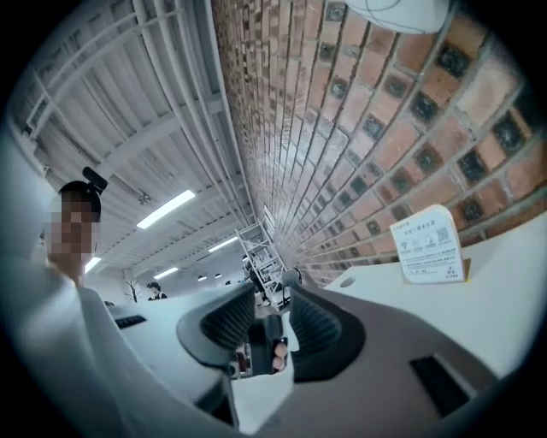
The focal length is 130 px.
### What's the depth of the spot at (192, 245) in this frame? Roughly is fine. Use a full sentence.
Looking through the camera, the spot at (192, 245) is about 369 centimeters away.

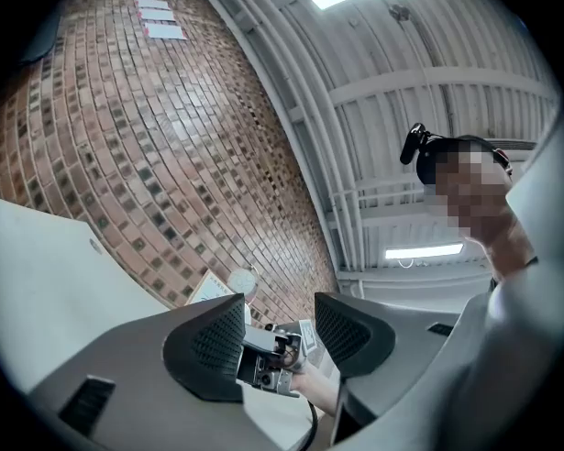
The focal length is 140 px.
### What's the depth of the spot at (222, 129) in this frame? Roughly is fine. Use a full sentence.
Looking through the camera, the spot at (222, 129) is about 70 centimeters away.

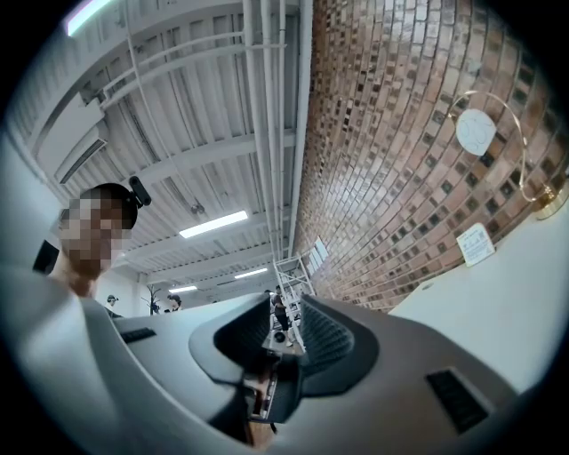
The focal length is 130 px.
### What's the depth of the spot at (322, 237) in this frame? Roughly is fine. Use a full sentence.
Looking through the camera, the spot at (322, 237) is about 166 centimeters away.

